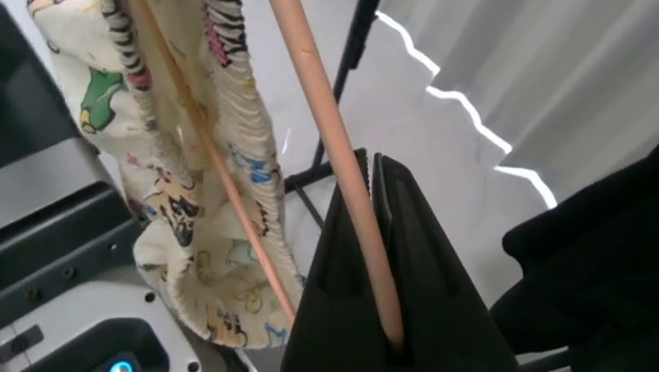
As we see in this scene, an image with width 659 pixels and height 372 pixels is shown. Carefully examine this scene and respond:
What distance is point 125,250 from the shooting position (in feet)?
1.10

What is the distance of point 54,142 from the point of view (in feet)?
1.15

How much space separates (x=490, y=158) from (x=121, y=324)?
4.813 feet

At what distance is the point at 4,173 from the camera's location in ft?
1.05

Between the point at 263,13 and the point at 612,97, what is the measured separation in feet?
4.22

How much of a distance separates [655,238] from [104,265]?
1.868 ft

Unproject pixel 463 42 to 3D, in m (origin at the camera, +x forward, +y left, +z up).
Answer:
(1.497, -0.496, 0.529)

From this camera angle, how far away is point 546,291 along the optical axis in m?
0.63

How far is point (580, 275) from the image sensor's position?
1.851 feet

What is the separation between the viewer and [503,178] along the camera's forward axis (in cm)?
149.9

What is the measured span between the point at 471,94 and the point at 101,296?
1586 mm

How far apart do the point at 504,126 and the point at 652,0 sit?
60.8cm

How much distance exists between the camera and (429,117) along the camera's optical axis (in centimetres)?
159.0

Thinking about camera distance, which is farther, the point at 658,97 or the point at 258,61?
the point at 258,61

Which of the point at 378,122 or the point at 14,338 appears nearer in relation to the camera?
the point at 14,338

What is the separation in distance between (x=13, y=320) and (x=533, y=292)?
0.68 m

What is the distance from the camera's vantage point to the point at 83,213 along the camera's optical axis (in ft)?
1.08

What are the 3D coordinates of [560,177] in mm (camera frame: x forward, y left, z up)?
(1416, -807, 30)

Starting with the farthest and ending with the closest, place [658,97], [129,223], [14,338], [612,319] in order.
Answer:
[658,97] → [612,319] → [129,223] → [14,338]

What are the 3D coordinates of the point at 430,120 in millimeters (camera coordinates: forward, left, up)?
(1584, -392, 255)

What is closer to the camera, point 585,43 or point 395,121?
point 585,43

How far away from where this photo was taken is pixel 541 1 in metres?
1.25

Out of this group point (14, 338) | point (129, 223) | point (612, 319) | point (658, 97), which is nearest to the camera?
point (14, 338)
